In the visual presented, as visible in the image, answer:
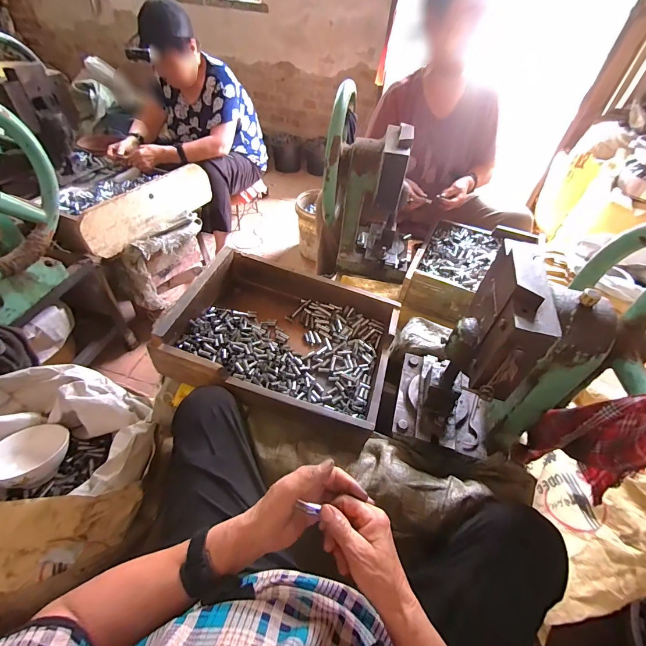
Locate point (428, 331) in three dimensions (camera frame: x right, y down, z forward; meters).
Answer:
(0.266, 0.021, 0.847)

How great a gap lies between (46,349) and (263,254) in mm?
982

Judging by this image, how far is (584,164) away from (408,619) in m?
2.080

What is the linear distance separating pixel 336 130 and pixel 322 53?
6.525 ft

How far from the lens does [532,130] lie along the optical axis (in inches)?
79.05

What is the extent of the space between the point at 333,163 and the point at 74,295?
2.914 feet

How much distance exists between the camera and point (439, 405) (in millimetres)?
657

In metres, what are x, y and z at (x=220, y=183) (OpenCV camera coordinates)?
(-0.428, -0.587, 1.409)

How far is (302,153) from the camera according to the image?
8.441 ft

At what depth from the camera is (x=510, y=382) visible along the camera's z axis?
46.3 cm

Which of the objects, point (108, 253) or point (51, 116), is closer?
point (108, 253)

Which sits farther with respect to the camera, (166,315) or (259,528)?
(166,315)

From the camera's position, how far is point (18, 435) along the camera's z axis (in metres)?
0.708

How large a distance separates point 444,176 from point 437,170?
0.036 metres

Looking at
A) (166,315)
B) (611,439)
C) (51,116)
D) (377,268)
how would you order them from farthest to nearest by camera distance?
(51,116), (377,268), (166,315), (611,439)

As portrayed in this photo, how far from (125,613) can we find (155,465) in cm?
46.6

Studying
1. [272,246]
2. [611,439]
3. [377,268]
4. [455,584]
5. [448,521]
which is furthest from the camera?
[272,246]

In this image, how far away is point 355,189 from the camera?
949 mm

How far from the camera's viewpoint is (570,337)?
45.7cm

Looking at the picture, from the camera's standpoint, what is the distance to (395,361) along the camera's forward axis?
33.00 inches

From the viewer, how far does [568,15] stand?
5.492 ft

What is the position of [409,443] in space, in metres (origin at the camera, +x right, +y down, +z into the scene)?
(0.174, 0.242, 0.676)

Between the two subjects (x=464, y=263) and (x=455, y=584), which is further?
(x=464, y=263)
